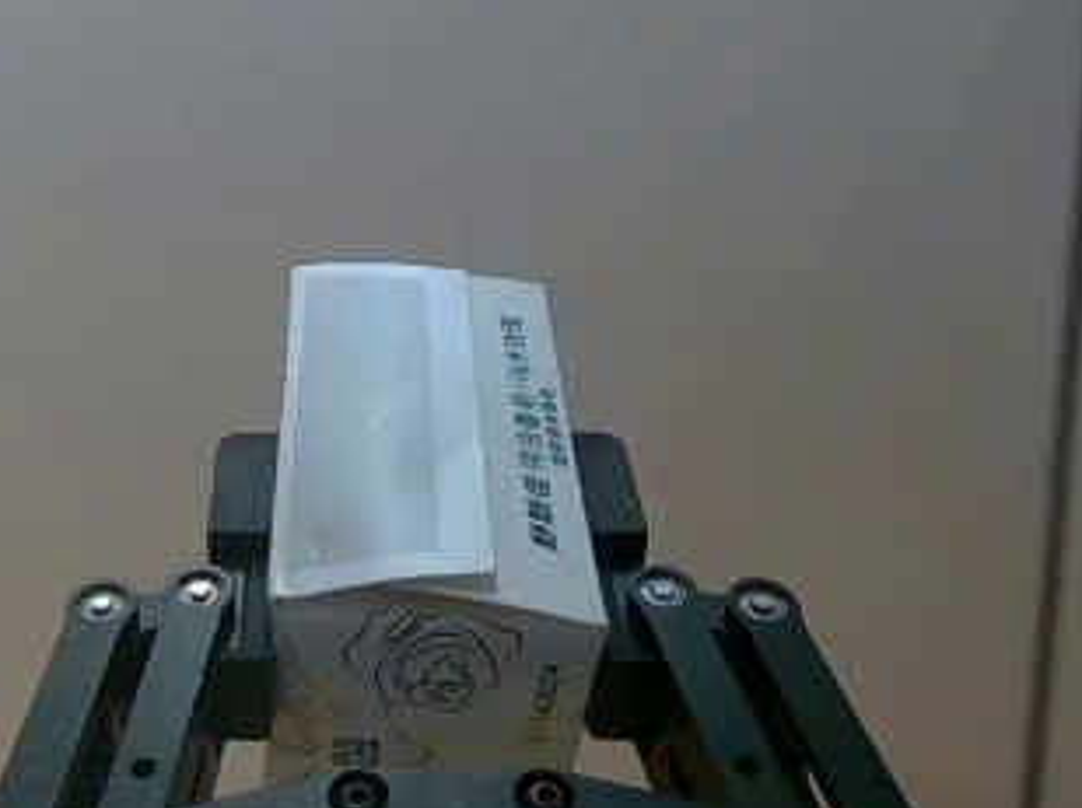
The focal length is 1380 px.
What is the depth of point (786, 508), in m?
0.422
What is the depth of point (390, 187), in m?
0.440
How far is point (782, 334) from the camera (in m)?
0.420
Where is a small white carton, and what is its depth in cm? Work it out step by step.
Location: (439, 606)
Edge pixels: (274, 521), (586, 521)
Apparent size = 586 - 274 = 312 px
Actual size: about 3.4 cm
Distance = focal length * actual size / apparent size = 1380 * 3.4 / 312 = 15.0 cm
